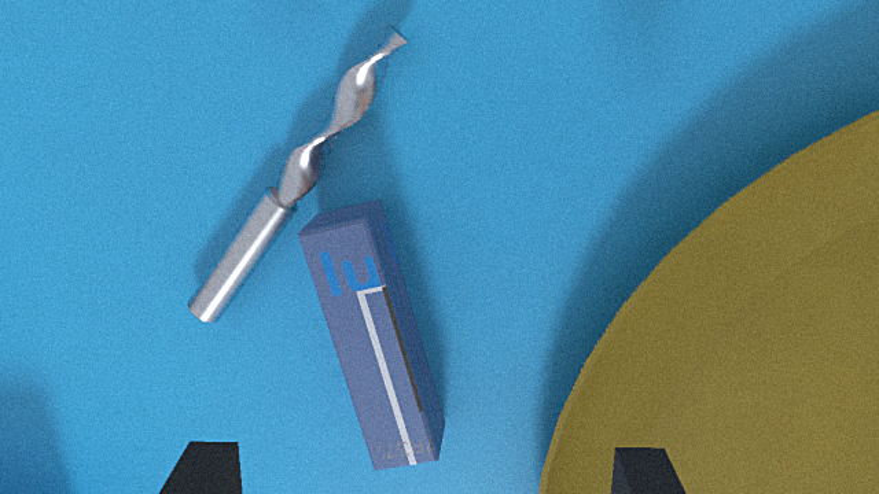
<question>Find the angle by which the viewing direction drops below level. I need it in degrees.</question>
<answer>71°</answer>
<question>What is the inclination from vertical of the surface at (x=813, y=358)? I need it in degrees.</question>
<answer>90°</answer>
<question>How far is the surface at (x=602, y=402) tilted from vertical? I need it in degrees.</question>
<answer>65°</answer>
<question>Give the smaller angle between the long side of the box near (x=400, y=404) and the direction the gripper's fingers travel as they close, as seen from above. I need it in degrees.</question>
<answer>75°</answer>
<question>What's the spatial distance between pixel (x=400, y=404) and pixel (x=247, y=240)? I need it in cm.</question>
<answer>6 cm</answer>
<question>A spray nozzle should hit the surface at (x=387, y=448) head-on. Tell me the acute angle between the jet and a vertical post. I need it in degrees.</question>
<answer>0°</answer>
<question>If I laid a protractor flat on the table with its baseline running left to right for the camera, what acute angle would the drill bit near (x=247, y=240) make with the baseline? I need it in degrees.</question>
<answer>53°</answer>
